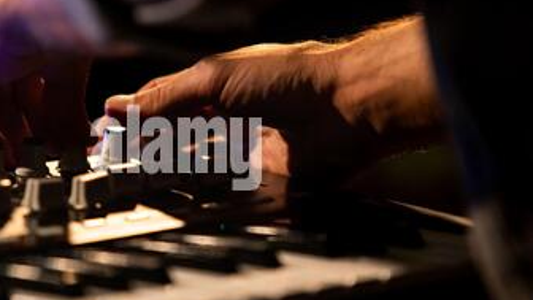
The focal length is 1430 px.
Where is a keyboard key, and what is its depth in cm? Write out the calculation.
Pixel: (183, 254)
Endpoints: (116, 242), (237, 265)
Size in the image = sqrt((237 - 116)^2 + (265 - 242)^2) = 123 px
Actual size ≈ 5.8 cm
Distance = focal length * actual size / size in the image = 1430 * 5.8 / 123 = 67.4 cm
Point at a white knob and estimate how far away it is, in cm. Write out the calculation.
Pixel: (43, 194)
Endpoints: (23, 199), (64, 191)
Size in the image = sqrt((64 - 23)^2 + (199 - 191)^2) = 42 px
Actual size ≈ 2.1 cm
Distance = focal length * actual size / size in the image = 1430 * 2.1 / 42 = 71.5 cm
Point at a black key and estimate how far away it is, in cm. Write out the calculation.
Pixel: (229, 246)
Endpoints: (156, 235), (276, 256)
Size in the image = sqrt((276 - 156)^2 + (256 - 235)^2) = 122 px
Actual size ≈ 5.9 cm
Distance = focal length * actual size / size in the image = 1430 * 5.9 / 122 = 69.2 cm
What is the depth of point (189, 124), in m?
0.868
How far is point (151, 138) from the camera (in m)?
0.858
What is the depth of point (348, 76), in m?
0.862
